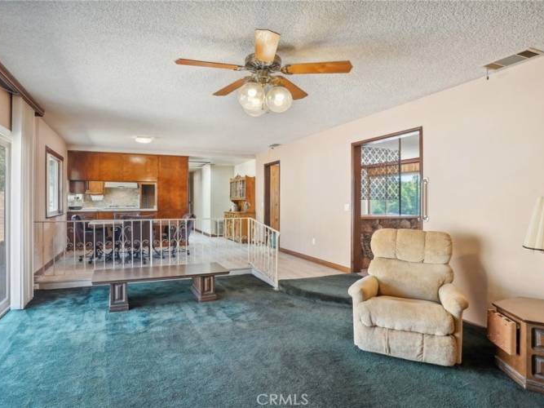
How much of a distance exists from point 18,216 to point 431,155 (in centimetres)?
504

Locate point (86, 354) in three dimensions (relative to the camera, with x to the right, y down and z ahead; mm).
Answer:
(-1601, 1300, 2649)

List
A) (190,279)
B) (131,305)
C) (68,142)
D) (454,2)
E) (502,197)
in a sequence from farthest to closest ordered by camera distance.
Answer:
(68,142), (190,279), (131,305), (502,197), (454,2)

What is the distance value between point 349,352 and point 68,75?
3.84 metres

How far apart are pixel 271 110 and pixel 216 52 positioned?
725mm

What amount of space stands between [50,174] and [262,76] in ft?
17.5

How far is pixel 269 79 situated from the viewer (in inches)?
105

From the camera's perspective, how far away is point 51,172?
6124 mm

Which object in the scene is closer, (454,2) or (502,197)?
(454,2)

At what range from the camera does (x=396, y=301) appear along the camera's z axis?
2.88 meters

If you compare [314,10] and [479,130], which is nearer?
[314,10]

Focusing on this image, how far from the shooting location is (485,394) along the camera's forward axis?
7.55 ft

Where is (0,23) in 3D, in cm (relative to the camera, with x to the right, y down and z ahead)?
(-198, -132, 220)

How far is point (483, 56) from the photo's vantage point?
294cm

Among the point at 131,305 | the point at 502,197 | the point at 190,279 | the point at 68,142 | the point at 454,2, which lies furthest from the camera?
the point at 68,142

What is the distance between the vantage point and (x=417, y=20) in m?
2.34

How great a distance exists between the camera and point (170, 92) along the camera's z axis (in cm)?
372

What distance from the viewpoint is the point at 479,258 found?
346 cm

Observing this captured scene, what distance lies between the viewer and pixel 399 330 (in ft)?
8.95

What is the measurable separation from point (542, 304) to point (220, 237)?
8236mm

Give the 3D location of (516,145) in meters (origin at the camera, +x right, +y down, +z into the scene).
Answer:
(2.32, -0.55, 3.15)

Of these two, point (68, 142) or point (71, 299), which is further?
point (68, 142)

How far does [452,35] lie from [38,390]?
402 cm
